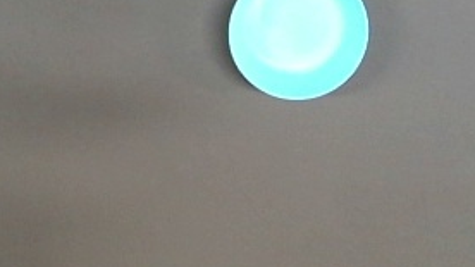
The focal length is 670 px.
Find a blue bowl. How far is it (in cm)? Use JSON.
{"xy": [300, 26], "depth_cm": 61.0}
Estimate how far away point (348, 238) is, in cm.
66.4
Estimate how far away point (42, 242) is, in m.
0.69
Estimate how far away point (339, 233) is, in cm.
66.4
